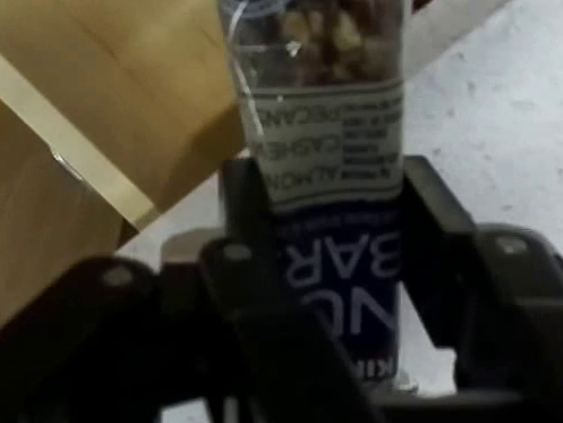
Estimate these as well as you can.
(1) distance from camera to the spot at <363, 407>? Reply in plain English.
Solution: The spot at <363, 407> is at a depth of 88 mm.
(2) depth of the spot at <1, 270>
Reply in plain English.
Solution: The distance from the camera to the spot at <1, 270> is 473 mm.
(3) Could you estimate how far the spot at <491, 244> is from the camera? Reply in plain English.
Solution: The range from the camera to the spot at <491, 244> is 131 mm.
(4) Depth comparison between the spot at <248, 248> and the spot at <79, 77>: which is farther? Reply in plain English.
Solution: In this photo, of the spot at <248, 248> and the spot at <79, 77>, the more distant one is the spot at <79, 77>.
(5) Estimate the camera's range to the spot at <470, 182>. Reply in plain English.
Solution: The spot at <470, 182> lies at roughly 238 mm from the camera.
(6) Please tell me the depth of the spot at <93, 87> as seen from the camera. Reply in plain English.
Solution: The scene depth at the spot at <93, 87> is 329 mm.
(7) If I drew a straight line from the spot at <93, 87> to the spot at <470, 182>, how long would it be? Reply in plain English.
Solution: In the real scene, the spot at <93, 87> and the spot at <470, 182> are separated by 163 mm, point to point.
